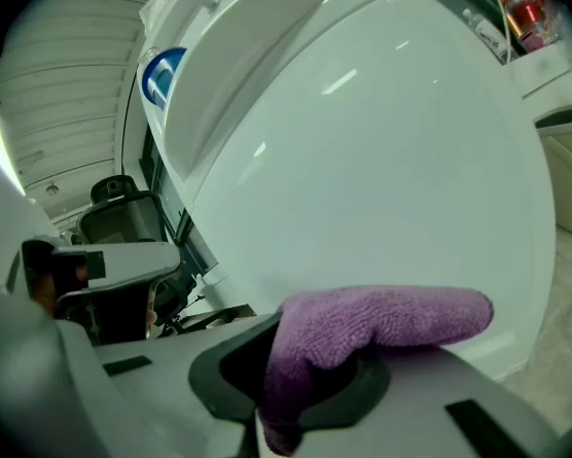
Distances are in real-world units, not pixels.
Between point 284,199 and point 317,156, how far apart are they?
3.4 cm

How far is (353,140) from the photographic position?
68mm

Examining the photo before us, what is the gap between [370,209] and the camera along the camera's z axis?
0.075m

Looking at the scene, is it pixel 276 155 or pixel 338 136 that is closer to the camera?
pixel 338 136

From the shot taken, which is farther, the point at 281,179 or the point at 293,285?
the point at 293,285

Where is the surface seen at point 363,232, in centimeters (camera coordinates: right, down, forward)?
(4.3, 0.2, 8.1)

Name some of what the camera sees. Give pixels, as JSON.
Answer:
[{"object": "cloth", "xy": [379, 321]}]

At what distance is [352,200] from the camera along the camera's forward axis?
7.9cm

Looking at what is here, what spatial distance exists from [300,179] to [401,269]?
0.260 feet

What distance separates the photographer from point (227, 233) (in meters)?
0.145

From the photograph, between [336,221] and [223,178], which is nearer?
[336,221]

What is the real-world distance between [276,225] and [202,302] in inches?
62.73

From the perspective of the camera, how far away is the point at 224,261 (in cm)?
16.8

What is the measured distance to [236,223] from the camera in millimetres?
134

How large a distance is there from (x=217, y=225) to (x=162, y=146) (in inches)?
6.03

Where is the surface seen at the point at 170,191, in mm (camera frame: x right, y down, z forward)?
(-1390, -451, 1637)

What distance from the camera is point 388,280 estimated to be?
8.1 centimetres

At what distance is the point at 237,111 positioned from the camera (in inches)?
3.78
